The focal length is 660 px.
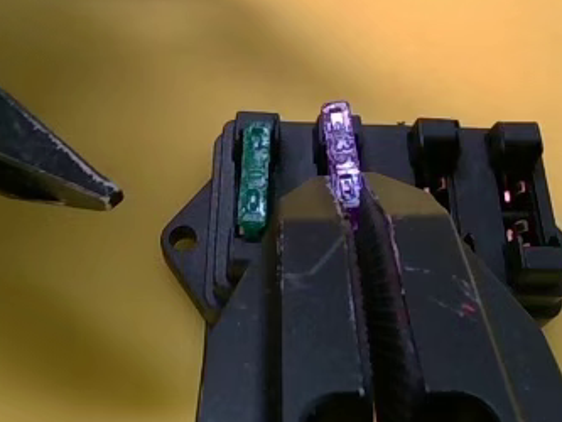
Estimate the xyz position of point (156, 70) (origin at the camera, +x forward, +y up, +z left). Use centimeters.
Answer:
(15.9, 3.4, 3.0)

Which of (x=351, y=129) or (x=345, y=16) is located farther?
(x=345, y=16)

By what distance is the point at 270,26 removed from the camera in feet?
0.545

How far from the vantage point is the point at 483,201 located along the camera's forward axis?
122 mm

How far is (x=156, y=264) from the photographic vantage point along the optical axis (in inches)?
5.45

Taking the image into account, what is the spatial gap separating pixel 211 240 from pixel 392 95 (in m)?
0.061

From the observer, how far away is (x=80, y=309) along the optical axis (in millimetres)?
134

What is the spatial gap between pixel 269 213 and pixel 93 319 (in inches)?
1.78

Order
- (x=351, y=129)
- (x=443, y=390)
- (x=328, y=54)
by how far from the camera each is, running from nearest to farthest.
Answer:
(x=443, y=390) → (x=351, y=129) → (x=328, y=54)

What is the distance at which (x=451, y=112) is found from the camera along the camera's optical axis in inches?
6.17

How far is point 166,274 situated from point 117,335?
0.59 inches

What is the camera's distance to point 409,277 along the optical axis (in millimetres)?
71

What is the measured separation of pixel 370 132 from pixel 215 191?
0.033 m

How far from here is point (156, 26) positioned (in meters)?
0.165

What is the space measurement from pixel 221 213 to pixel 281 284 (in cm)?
5.7

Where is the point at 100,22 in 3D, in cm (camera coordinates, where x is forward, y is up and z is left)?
(16.5, 4.8, 4.6)

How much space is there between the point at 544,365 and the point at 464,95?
4.11 inches

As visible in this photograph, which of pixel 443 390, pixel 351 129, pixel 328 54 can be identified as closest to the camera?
pixel 443 390

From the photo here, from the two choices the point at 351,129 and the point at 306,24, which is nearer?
the point at 351,129

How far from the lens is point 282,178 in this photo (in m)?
0.125

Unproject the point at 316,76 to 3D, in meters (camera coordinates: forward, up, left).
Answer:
(0.160, 0.033, -0.009)

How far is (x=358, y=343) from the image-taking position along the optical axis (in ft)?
0.210
